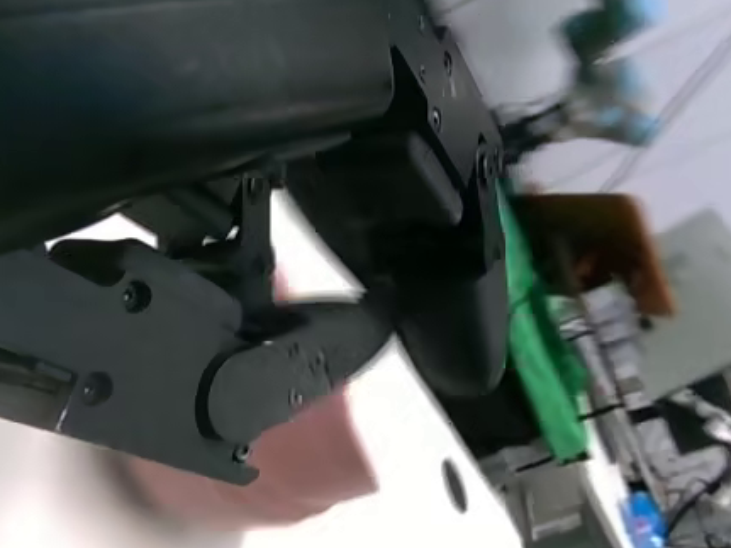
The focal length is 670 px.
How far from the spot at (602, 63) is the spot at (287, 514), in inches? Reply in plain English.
Taking depth into account, the spot at (287, 514) and the spot at (602, 63) are 67.0 inches apart.
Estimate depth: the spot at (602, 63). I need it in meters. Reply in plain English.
The range from the camera to the spot at (602, 63) is 1.719 meters.
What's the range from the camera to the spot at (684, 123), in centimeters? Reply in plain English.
The camera sees the spot at (684, 123) at a depth of 208.7 centimeters.
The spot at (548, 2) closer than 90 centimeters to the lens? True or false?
False.
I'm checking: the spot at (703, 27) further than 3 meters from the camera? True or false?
False.
